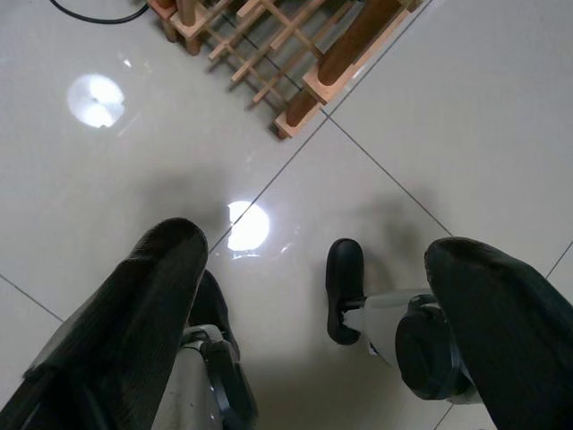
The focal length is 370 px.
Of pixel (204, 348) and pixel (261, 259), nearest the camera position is pixel (204, 348).
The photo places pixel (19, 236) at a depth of 589 millimetres.
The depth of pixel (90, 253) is 607 millimetres.
